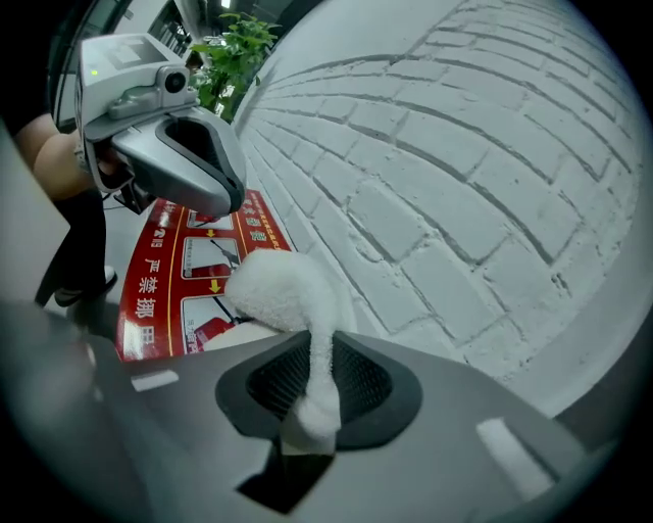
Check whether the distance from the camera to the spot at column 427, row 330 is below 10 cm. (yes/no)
no
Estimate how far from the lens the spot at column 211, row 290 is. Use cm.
12.2 cm
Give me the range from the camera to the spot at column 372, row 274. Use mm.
197 mm
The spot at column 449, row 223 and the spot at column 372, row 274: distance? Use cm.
11.0 cm
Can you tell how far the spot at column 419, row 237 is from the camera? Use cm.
15.8 cm
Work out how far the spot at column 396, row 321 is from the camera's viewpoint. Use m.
0.170 m
